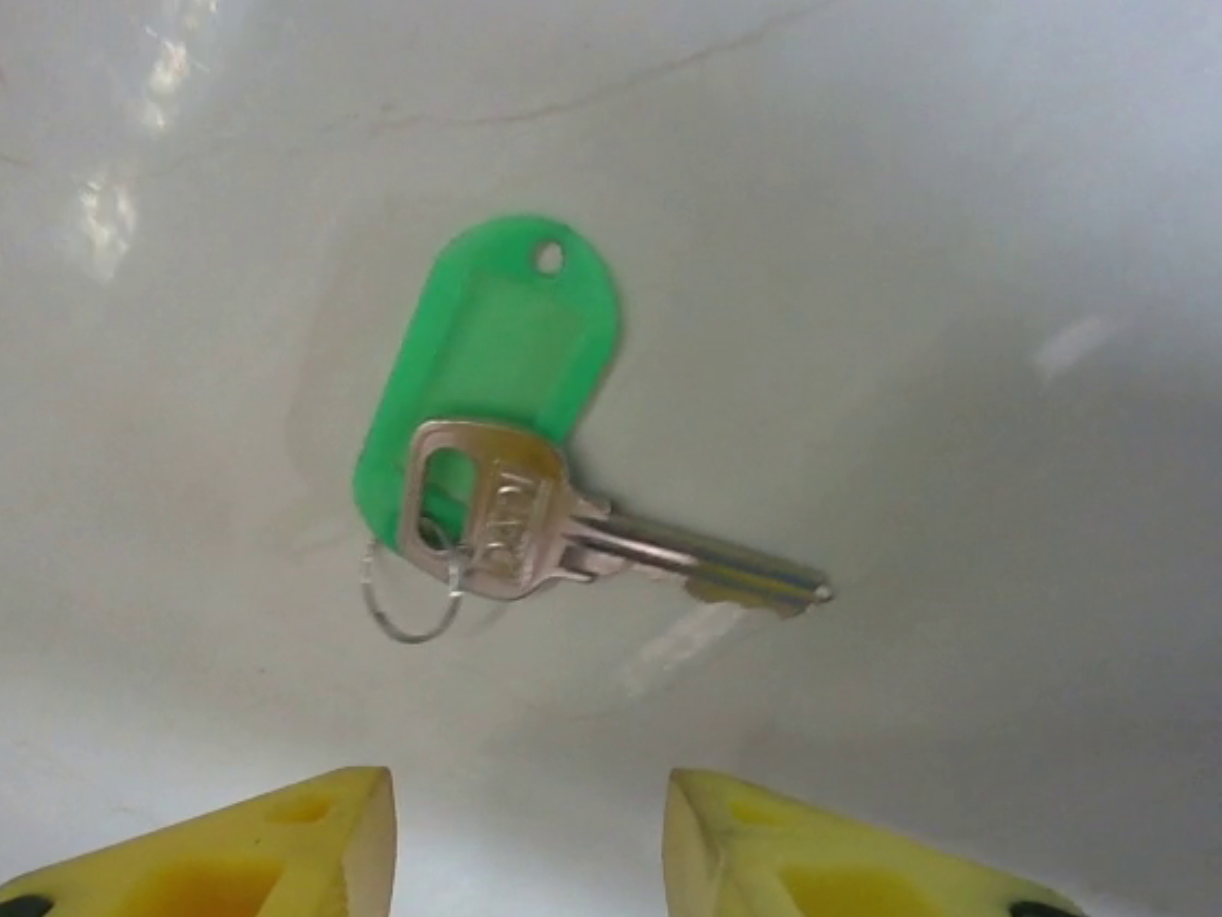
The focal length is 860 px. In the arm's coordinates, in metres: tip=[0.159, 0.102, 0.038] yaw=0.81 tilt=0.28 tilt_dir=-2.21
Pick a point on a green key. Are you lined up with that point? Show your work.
Green key: pixel (516, 319)
Where the gripper would land: (589, 653)
Offset right in the image ≈ -0.009 m
Offset up in the image ≈ 0.046 m
Image right, in the arm's axes = (cos(yaw), sin(yaw)) = (cos(0.81), sin(0.81)) = (0.689, 0.724)
Image up, in the arm's axes = (-sin(yaw), cos(yaw)) = (-0.724, 0.689)
Move = offset right · image right + offset up · image up = -0.009 · (0.689, 0.724) + 0.046 · (-0.724, 0.689) = (-0.040, 0.025) m
Goal = tip + move = (0.159, 0.102) + (-0.040, 0.025) = (0.119, 0.127) m
Length of the move = √((-0.040)² + 0.025²) = 0.047 m
Lined up (within 0.02 m)? 0.047 ≥ 0.02, so no
